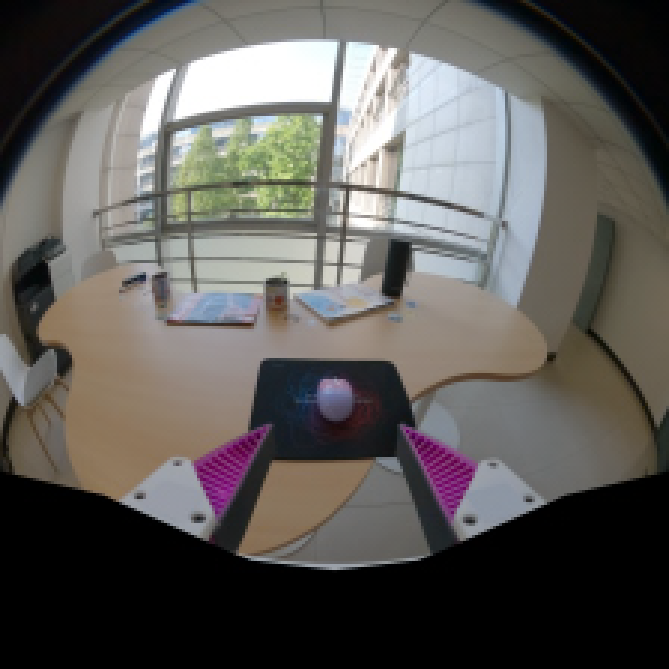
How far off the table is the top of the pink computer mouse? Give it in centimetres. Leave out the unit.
5
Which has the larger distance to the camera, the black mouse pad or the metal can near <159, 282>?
metal can
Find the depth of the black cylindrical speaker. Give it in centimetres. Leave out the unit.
86
